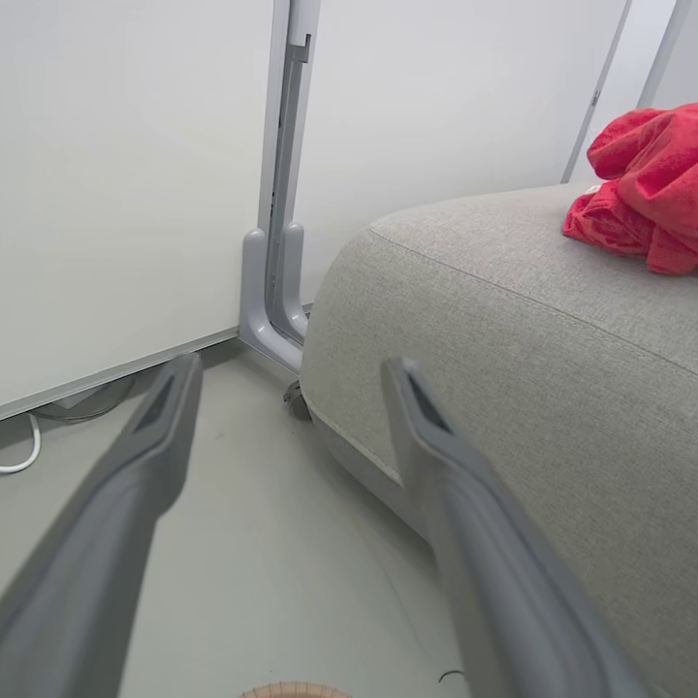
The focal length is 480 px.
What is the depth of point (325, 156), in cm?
74.3
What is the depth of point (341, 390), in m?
0.505
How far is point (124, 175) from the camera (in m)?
0.540
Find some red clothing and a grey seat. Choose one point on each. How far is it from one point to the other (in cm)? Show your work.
Red clothing: at (688, 156), depth ≈ 32.2 cm
Grey seat: at (692, 410), depth ≈ 28.3 cm
Offset across the image ≈ 17.4 cm
Depth offset = 32.2 − 28.3 = 3.9 cm
Straight-line distance = √(offset across the image² + depth offset²) = √(17.4² + 3.9²) = 17.8 cm
